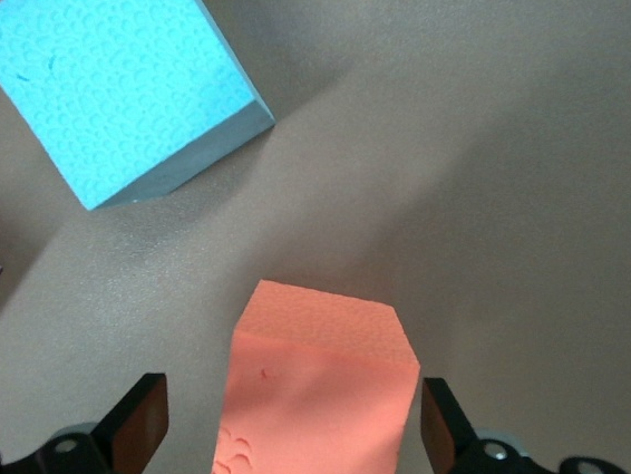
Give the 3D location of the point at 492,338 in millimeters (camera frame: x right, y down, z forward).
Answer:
(79, 46, 192)

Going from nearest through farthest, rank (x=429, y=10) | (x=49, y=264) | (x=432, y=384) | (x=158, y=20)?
(x=158, y=20) → (x=432, y=384) → (x=429, y=10) → (x=49, y=264)

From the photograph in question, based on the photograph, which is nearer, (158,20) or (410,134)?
(158,20)

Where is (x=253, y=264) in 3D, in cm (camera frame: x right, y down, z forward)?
(-2.7, 1.2, 19.0)

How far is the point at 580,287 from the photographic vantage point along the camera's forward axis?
18.8 cm

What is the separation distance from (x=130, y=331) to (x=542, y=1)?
8.79 inches

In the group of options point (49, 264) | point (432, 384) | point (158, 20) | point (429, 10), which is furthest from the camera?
point (49, 264)

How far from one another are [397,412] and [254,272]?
0.086 metres

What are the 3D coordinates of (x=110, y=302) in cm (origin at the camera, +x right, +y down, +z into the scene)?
(-9.2, 2.9, 19.4)

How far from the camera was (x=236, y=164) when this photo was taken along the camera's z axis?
183 mm

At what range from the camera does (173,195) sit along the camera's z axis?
0.610ft

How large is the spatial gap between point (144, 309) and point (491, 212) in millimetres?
158

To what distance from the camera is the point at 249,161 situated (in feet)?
0.599

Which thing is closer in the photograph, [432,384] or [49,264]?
[432,384]

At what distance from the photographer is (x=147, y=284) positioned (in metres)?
0.192

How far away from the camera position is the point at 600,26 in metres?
0.171

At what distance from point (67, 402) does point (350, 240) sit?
152 mm

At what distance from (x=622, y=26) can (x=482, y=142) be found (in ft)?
0.233

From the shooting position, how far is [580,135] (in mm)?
178

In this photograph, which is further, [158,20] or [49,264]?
[49,264]

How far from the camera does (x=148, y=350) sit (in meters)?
0.197

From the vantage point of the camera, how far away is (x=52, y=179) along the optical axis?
0.610ft

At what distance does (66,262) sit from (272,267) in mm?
92
